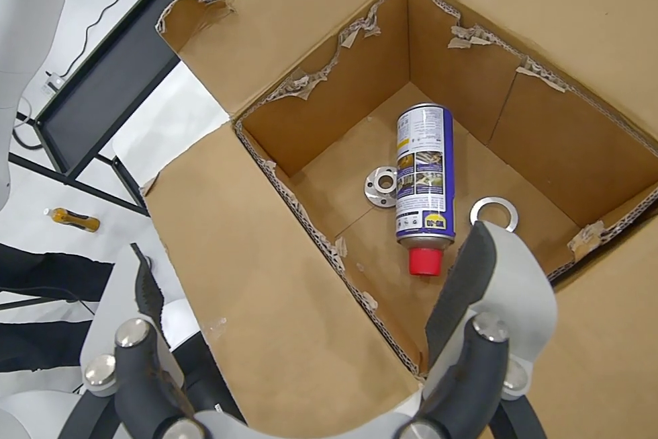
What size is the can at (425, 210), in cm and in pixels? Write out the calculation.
True span ≈ 19.9 cm
Opposite edges: (425, 103), (425, 275)
Span in pixels = 275 - 103 = 172 px
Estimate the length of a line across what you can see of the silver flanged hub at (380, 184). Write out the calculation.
True span ≈ 5.4 cm
Opposite edges: (380, 167), (380, 207)
Span in pixels = 207 - 167 = 40 px
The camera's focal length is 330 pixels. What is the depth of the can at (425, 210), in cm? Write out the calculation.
Depth = focal length · true span / span in pixels = 330 · 19.9 / 172 = 38.2 cm
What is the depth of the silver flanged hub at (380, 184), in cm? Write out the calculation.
Depth = focal length · true span / span in pixels = 330 · 5.4 / 40 = 44.6 cm
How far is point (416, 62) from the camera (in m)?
0.417
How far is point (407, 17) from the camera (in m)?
0.369
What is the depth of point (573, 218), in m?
0.356
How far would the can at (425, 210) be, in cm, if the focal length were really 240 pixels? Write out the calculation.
Depth = focal length · true span / span in pixels = 240 · 19.9 / 172 = 27.8 cm
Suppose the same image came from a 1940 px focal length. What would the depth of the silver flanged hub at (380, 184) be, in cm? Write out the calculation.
Depth = focal length · true span / span in pixels = 1940 · 5.4 / 40 = 261.9 cm
